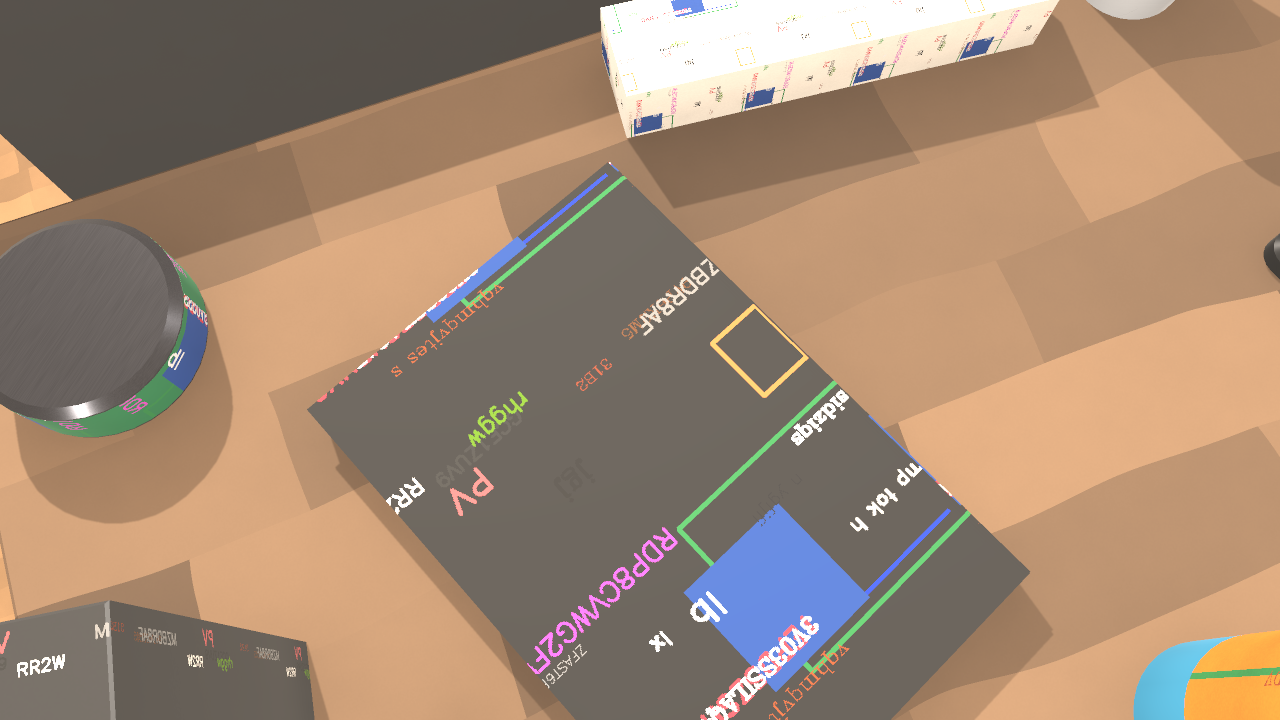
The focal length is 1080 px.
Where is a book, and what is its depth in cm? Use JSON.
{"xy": [663, 484], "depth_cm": 42.1}
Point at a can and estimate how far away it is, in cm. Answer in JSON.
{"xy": [96, 328], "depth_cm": 42.1}
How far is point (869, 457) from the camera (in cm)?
42.5
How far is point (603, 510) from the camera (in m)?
0.42
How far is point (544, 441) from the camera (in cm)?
42.6
